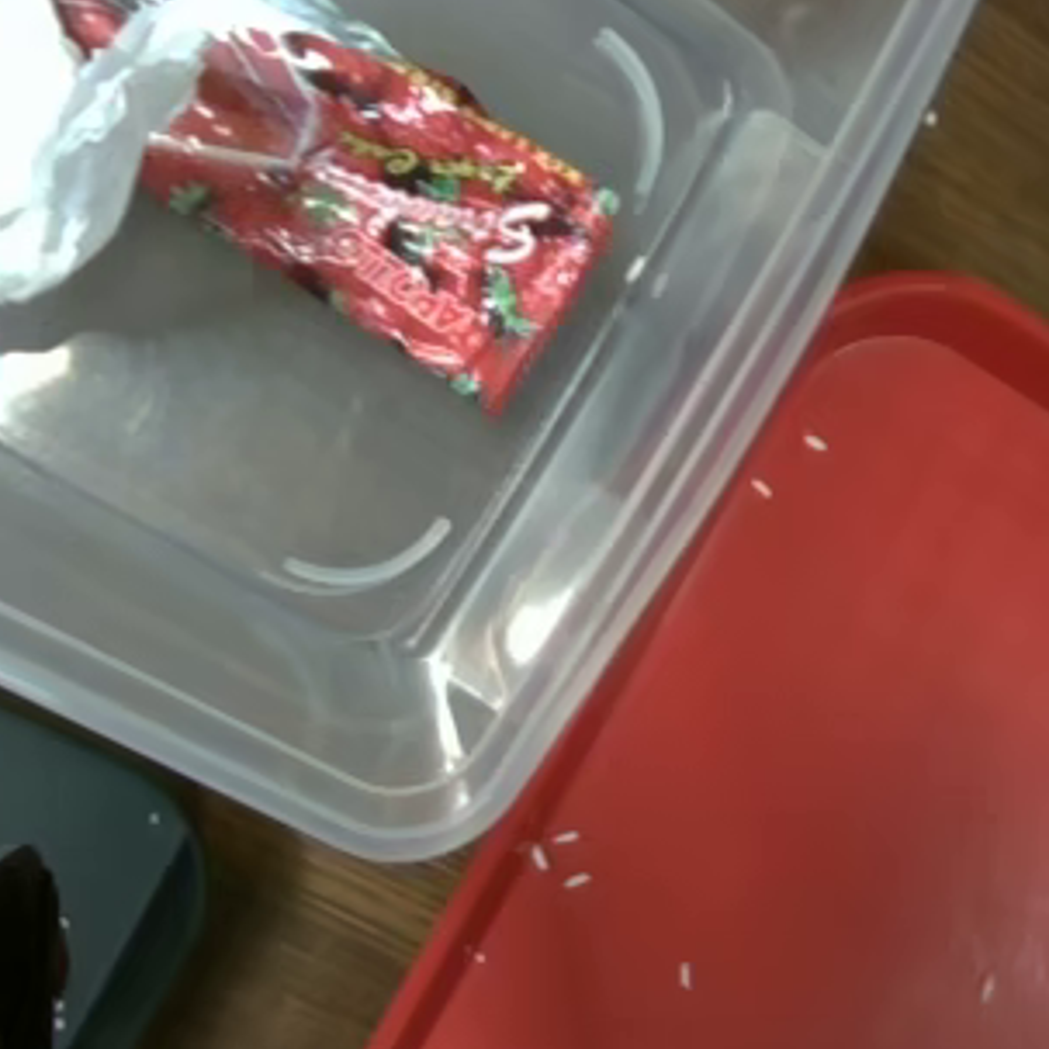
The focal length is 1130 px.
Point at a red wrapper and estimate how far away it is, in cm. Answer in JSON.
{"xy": [341, 157], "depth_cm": 23.3}
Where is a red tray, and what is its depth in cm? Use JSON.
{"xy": [1023, 659], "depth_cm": 29.6}
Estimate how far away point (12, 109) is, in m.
0.215
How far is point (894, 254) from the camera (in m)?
0.287
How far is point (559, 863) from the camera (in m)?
0.274
